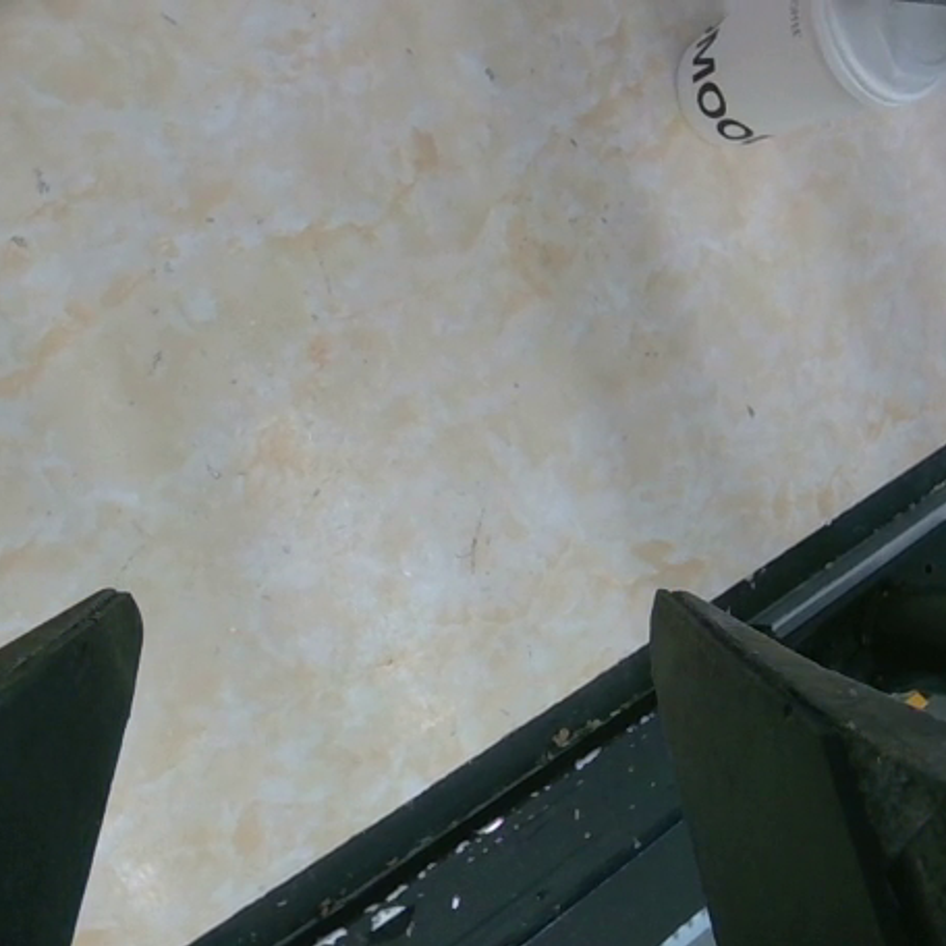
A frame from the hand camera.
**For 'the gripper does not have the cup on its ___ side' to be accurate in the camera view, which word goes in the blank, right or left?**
Left

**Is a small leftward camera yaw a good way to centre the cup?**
No

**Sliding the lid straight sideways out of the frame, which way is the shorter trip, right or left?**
Right

